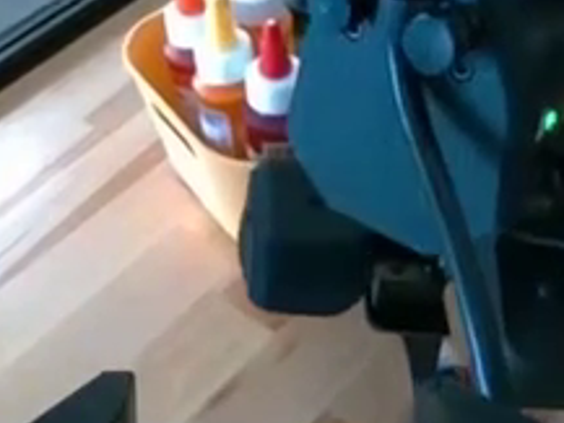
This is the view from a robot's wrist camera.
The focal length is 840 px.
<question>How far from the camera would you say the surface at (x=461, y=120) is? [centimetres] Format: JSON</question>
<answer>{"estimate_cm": 19.1}</answer>
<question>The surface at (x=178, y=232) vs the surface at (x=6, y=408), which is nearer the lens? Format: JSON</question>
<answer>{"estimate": "surface at (x=6, y=408)"}</answer>
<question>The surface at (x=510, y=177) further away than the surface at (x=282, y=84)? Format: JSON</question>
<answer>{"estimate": false}</answer>
